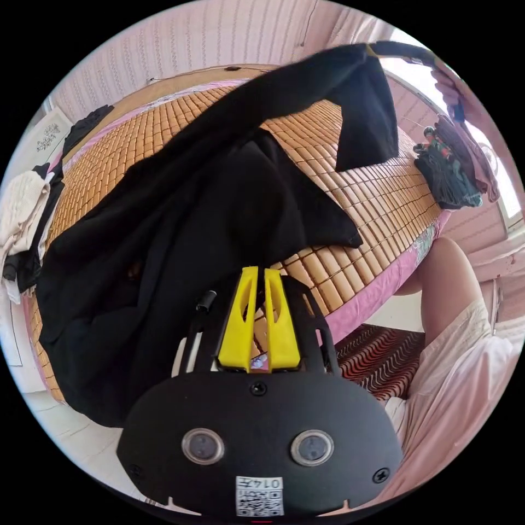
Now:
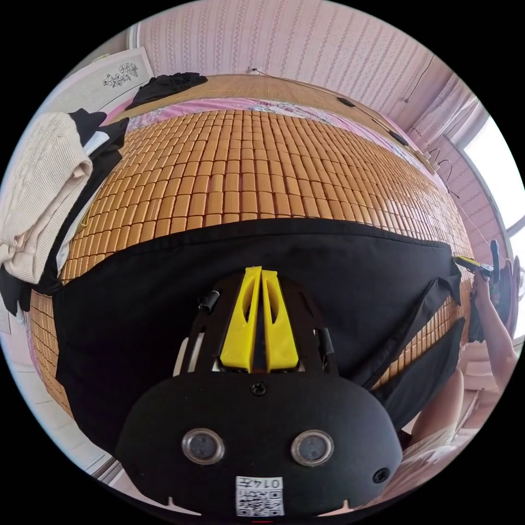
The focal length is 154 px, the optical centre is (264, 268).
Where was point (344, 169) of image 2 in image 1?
[193, 112]
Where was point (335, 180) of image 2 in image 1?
[181, 121]
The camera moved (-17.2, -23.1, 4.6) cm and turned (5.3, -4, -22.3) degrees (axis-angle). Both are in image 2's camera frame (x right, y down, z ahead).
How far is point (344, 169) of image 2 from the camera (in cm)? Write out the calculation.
Same point in image 1: (193, 112)
Lens distortion: too large to triangulate
Depth by eye: about 26.0 cm
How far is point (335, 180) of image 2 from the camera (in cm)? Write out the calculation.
Same point in image 1: (181, 121)
Lens distortion: too large to triangulate
Depth by eye: about 24.2 cm
